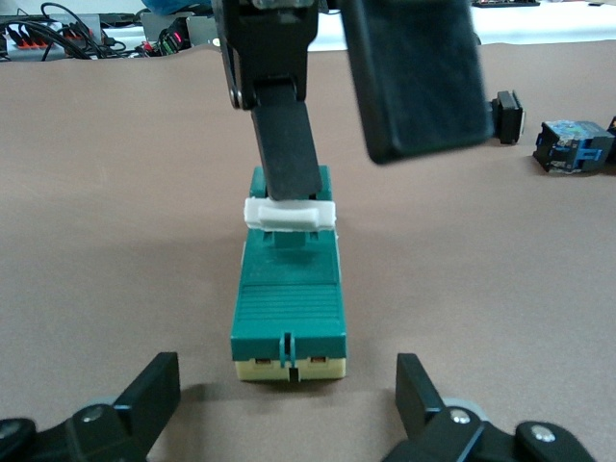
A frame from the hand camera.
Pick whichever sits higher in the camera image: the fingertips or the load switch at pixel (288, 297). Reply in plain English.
In the camera image, the load switch at pixel (288, 297) appears higher than the fingertips.
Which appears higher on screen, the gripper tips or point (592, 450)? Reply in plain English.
The gripper tips are higher in the picture.
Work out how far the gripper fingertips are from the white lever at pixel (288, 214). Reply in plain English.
Straight-line range from the fingertips to the white lever at pixel (288, 214): 7.1 cm.
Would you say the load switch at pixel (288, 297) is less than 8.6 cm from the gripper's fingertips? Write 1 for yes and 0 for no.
1
